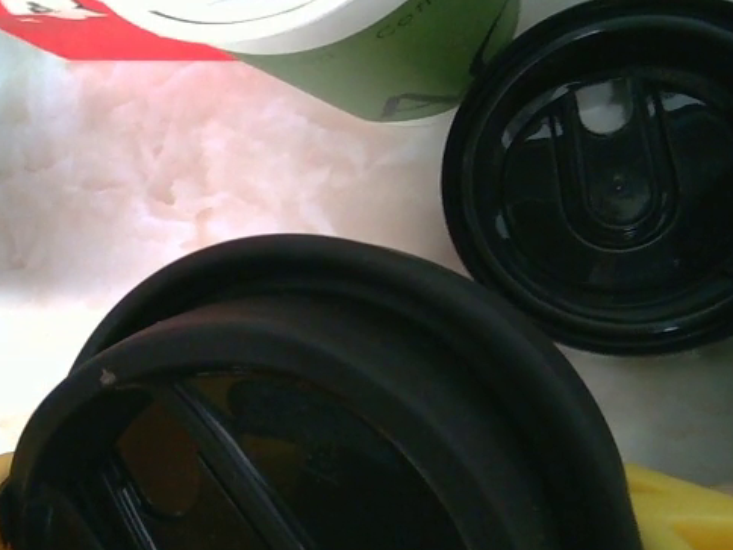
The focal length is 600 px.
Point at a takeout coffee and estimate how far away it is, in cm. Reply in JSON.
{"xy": [329, 394], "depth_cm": 6.3}
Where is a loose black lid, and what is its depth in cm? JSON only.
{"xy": [609, 173], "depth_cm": 16.2}
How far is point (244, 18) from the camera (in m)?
0.089
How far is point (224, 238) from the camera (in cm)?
22.4
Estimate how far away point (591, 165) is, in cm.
16.4
